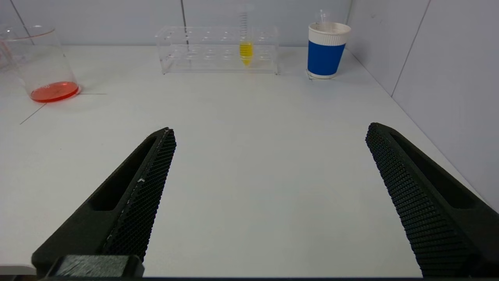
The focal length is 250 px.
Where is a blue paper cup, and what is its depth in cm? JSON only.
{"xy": [328, 33], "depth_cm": 44.1}
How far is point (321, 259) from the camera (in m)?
0.217
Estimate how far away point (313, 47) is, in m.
0.470
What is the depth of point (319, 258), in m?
0.218
